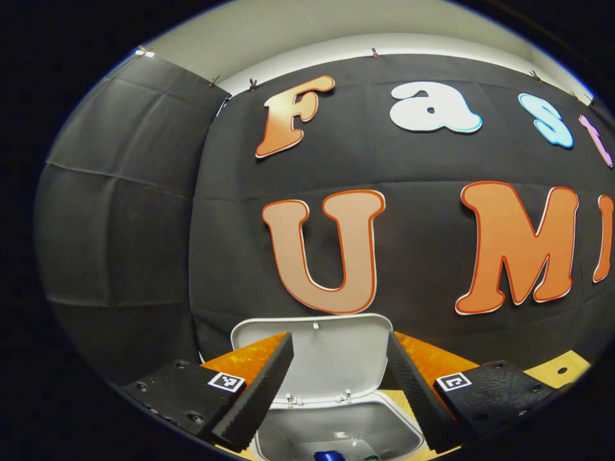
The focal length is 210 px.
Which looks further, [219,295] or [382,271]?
[219,295]

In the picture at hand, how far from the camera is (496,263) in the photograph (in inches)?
10.50

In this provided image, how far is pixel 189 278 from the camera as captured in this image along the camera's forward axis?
640 mm

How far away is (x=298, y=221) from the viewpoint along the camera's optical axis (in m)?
0.48

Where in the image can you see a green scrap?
(371,457)

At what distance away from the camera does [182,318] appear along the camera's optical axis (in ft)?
1.92

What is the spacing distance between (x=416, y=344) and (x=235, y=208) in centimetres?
59.7

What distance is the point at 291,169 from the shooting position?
516mm

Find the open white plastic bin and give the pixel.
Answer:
(339,429)

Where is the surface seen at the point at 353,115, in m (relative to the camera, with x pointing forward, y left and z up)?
(0.452, -0.108, 0.345)

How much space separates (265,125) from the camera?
612 millimetres

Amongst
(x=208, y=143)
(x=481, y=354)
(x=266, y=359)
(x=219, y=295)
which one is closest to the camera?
(x=266, y=359)

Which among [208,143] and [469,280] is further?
[208,143]

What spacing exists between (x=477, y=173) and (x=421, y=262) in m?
0.25

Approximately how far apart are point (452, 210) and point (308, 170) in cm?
34.7

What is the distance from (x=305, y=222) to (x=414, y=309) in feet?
1.08

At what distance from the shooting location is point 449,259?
32.7cm

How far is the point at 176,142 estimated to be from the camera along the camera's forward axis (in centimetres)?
64.7

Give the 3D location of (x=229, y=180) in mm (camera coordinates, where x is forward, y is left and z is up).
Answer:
(634, 267, 188)

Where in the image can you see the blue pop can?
[327, 456]
